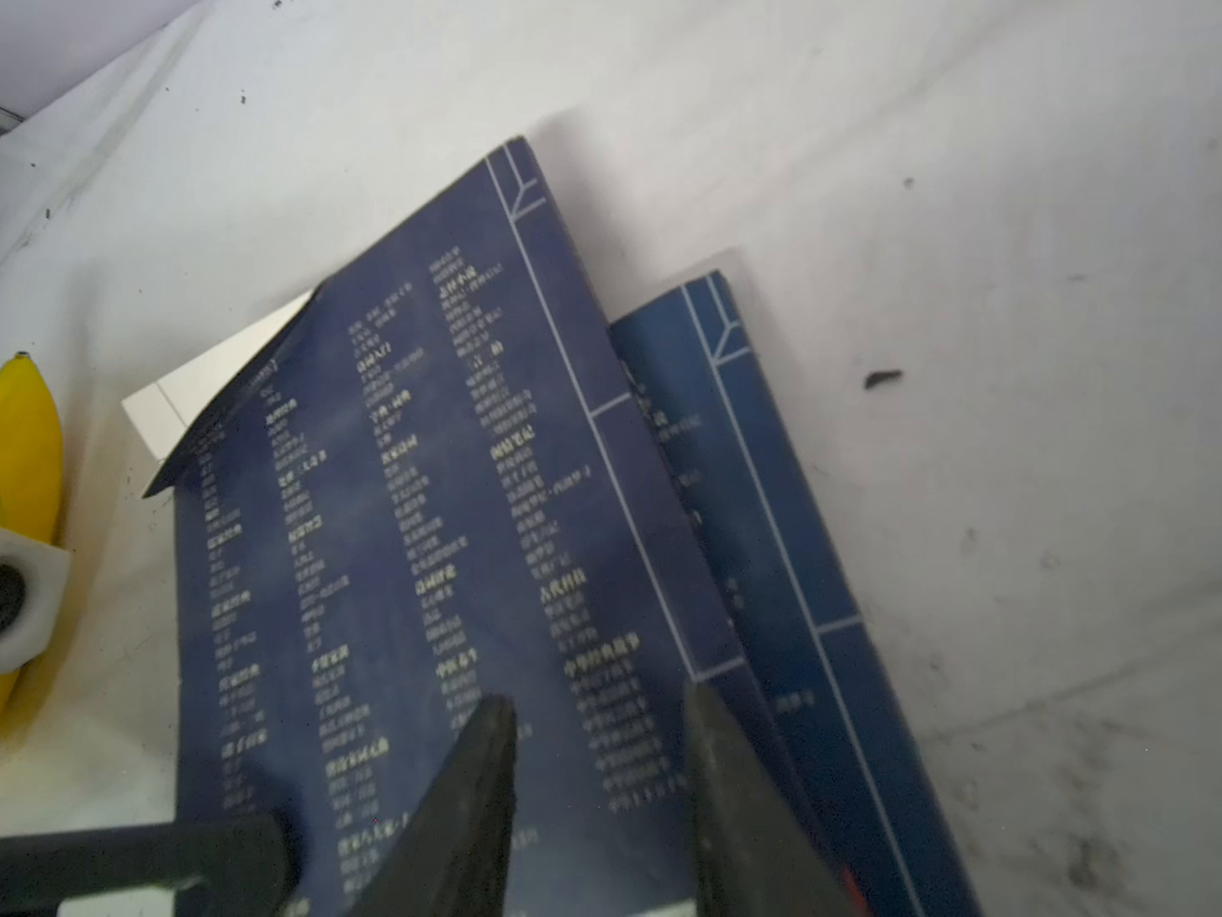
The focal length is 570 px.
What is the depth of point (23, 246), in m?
0.347
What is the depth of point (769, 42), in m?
0.129
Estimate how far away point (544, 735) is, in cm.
10.9
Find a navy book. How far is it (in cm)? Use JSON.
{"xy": [684, 340], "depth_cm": 11.8}
